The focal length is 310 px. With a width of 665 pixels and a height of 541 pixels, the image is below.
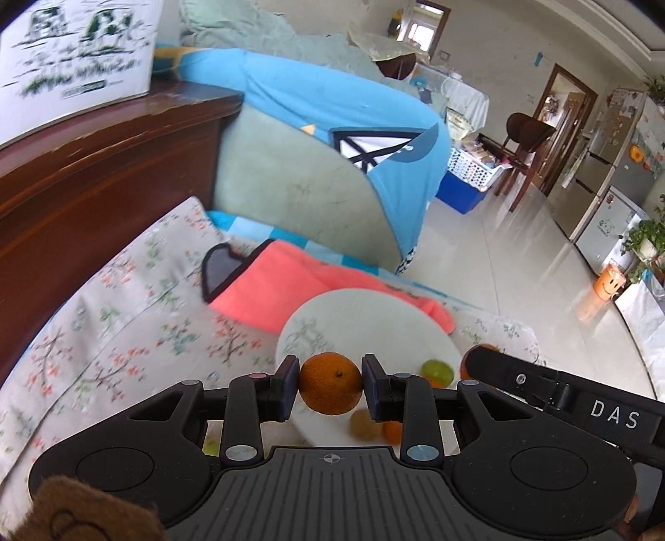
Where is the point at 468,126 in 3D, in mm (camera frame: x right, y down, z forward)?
(750, -895, 1435)

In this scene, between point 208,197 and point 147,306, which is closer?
point 147,306

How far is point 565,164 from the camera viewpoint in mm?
3156

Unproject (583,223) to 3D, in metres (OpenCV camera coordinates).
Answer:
(2.387, -0.616, 2.198)

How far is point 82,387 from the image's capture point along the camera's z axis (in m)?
0.193

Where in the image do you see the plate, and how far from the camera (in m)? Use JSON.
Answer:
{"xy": [353, 316], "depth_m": 0.331}

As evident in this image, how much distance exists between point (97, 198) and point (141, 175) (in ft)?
0.207

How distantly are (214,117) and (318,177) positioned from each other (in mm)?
164

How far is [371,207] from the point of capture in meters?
0.409

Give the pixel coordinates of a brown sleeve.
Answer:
(83, 516)

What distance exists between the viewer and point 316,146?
1.240ft

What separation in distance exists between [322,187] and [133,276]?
26.9 cm

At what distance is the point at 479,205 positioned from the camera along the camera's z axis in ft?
6.421

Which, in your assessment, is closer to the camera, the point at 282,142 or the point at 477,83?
the point at 282,142

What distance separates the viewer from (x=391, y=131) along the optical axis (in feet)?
1.125

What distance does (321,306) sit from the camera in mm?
320

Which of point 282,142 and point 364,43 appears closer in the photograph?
point 282,142

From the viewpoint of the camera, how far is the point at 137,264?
27.7 centimetres

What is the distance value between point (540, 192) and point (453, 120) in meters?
3.136
